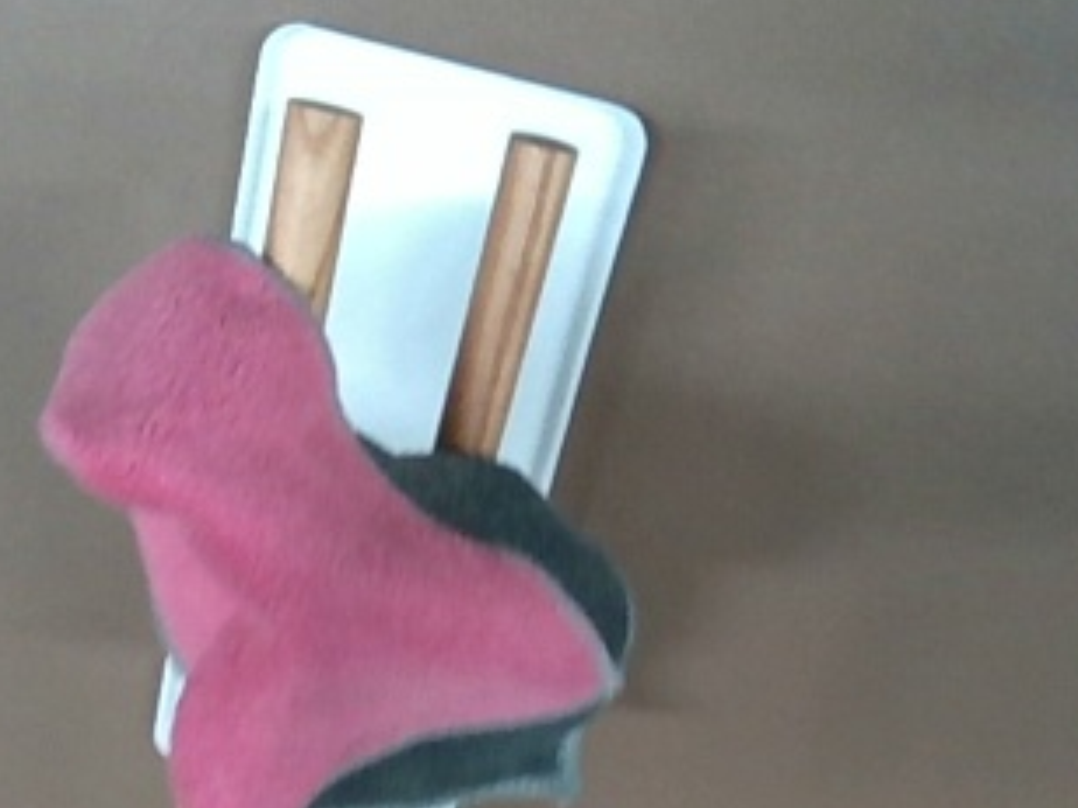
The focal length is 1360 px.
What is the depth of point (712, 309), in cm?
38.9
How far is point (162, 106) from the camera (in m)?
0.375
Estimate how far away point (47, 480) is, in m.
0.430
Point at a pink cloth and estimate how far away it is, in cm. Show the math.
Pixel: (337, 624)
Edge pixels: (171, 251), (400, 746)
Span in the image = √((400 − 171)² + (746 − 251)²) = 545 px
True span ≈ 10.8 cm
Depth = focal length × true span ÷ span in the image = 1360 × 10.8 ÷ 545 = 27.0 cm
